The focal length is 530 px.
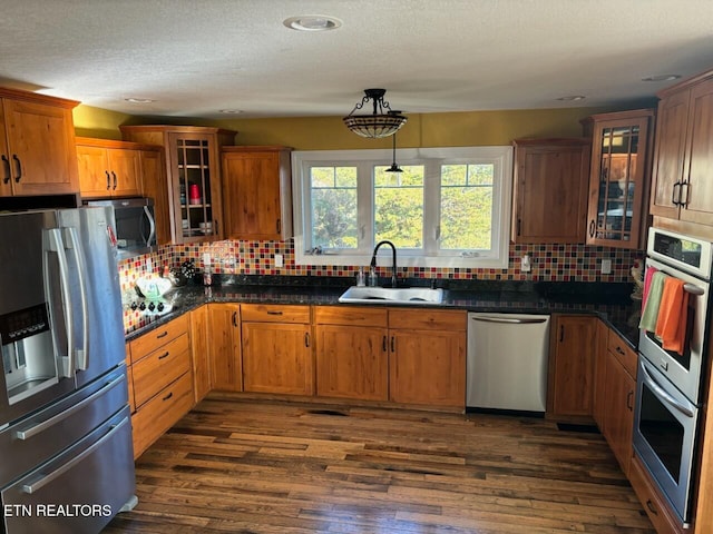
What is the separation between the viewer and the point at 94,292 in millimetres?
2564

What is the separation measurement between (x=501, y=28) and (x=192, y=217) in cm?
310

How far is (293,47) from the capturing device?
209cm

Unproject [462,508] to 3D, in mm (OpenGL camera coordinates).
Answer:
(576, -1312, -2889)

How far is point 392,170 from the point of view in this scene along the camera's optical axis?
4059mm

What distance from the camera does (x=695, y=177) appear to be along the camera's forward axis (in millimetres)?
2320

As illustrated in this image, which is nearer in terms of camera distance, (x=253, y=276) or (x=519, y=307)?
(x=519, y=307)

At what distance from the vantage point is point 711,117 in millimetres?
2184

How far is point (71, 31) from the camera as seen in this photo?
185 centimetres

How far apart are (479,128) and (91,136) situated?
2.86 m

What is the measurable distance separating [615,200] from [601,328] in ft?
2.86

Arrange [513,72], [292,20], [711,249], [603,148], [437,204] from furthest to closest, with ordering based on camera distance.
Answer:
[437,204]
[603,148]
[513,72]
[711,249]
[292,20]

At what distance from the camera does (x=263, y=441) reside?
144 inches

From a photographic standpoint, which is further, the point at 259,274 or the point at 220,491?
the point at 259,274

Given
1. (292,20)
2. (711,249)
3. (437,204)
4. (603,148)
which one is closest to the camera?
(292,20)

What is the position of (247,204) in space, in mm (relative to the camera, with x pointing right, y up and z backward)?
(-894, 518, -4391)

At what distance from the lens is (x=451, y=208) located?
4391 mm

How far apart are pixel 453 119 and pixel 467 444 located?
246 centimetres

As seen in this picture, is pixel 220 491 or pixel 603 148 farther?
pixel 603 148

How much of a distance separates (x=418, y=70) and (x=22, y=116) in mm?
1897

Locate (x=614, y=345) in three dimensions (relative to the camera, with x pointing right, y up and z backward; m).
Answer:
(1.59, -0.49, -3.30)

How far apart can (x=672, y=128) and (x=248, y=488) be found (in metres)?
2.97

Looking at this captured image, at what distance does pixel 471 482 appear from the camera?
314 centimetres
